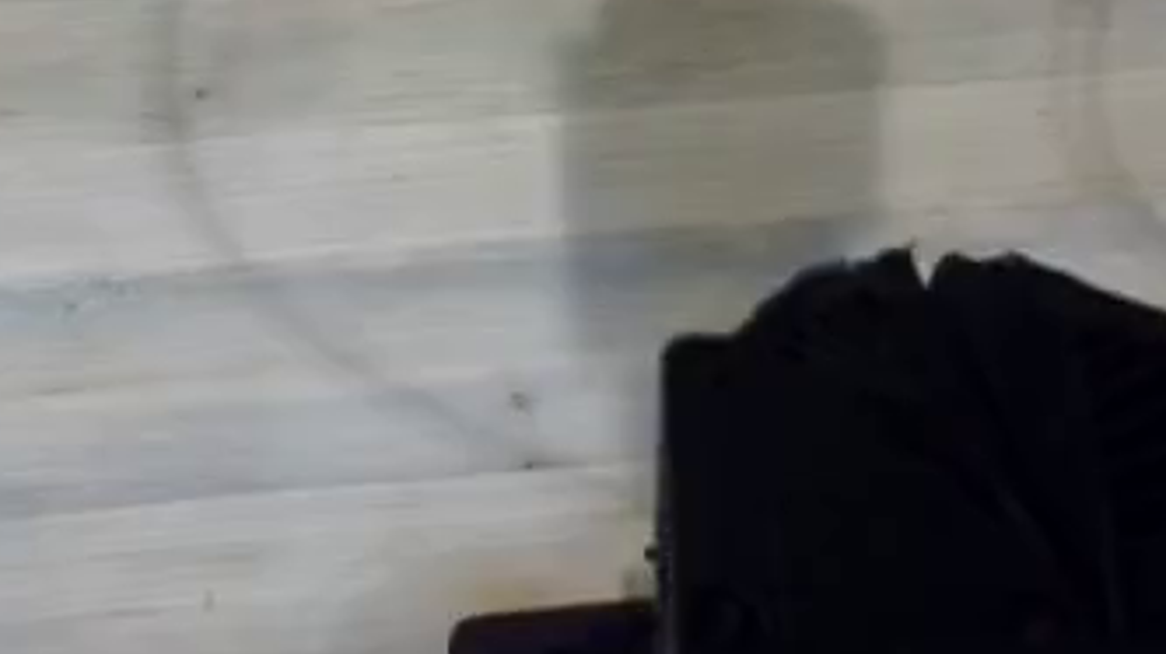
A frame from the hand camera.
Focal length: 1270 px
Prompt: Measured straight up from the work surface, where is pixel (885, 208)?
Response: 0.0 centimetres

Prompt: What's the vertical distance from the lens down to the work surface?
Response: 45.5 centimetres

